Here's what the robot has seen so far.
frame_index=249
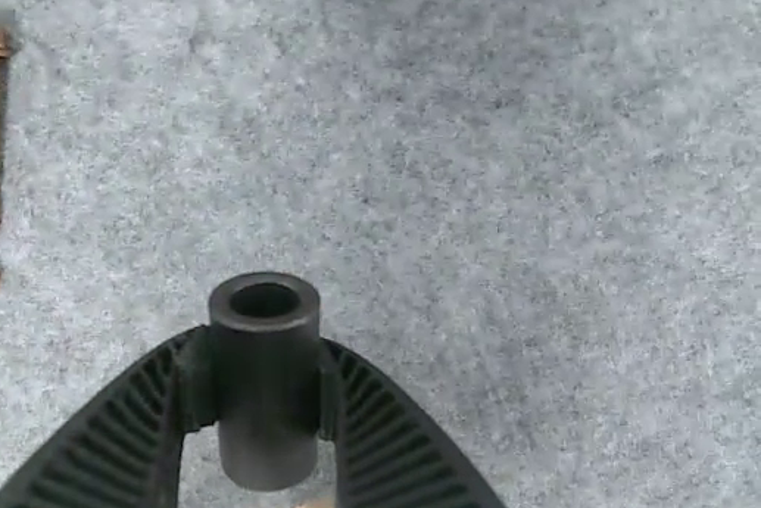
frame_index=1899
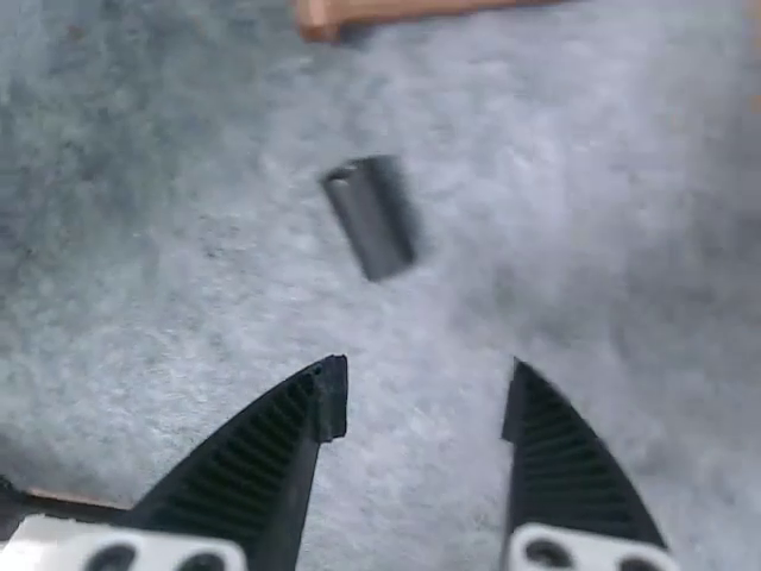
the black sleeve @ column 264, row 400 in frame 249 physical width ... 1.0 inches
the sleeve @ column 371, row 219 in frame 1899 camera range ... 6.6 inches
